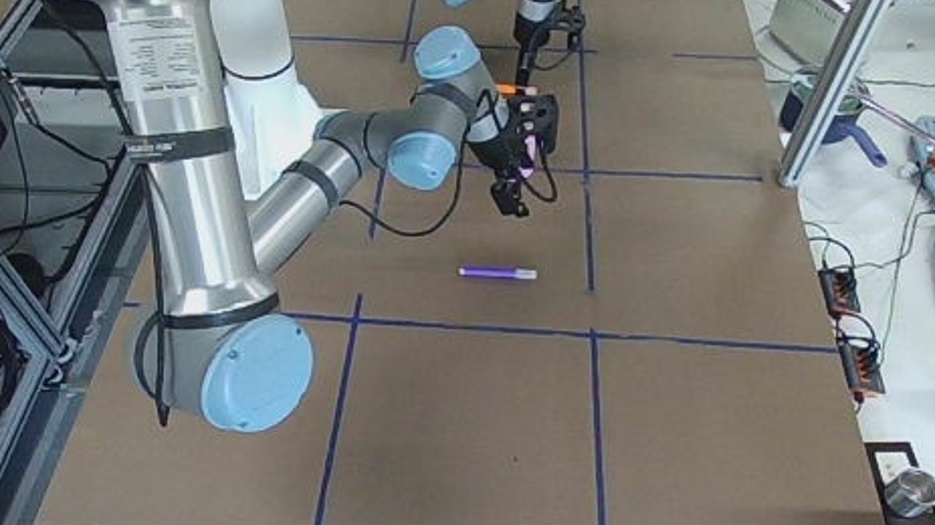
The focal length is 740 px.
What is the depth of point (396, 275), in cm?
131.1
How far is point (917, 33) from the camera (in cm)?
192.9
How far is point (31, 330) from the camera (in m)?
2.035
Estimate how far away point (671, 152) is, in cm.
150.2
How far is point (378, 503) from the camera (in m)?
1.065
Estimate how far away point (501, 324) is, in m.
1.252
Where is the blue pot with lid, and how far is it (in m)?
(845, 126), 1.605 m
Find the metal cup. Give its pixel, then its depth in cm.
(909, 491), 109.4 cm
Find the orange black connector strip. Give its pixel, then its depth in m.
(861, 358), 1.288 m
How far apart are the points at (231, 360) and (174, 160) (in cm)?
18.0
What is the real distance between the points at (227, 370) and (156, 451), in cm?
52.4
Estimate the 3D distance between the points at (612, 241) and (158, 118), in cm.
91.4
